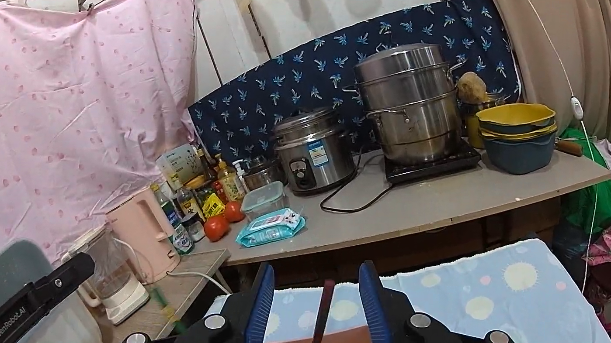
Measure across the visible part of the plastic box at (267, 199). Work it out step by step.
Physical size ~ 14.6 cm
Endpoints: (241, 210), (284, 192)
Apparent size = sqrt((284 - 241)**2 + (210 - 192)**2) = 47 px
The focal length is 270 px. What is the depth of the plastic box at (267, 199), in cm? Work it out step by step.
Depth = focal length * physical size / apparent size = 270 * 14.6 / 47 = 83.9 cm
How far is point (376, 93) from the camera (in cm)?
67.6
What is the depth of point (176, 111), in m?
1.072
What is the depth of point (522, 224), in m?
0.579
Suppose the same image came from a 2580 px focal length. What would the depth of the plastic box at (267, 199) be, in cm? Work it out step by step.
Depth = focal length * physical size / apparent size = 2580 * 14.6 / 47 = 801.4 cm
